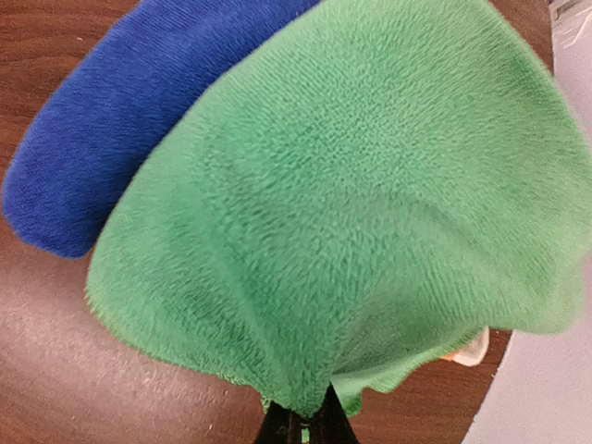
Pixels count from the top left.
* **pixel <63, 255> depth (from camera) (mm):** 92
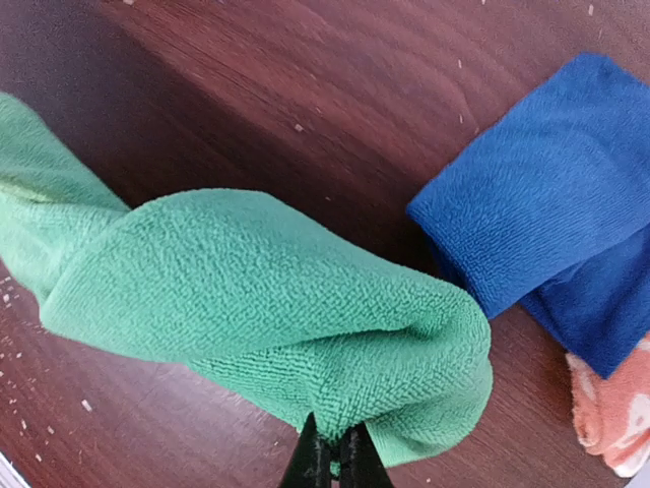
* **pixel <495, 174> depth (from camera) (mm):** 113
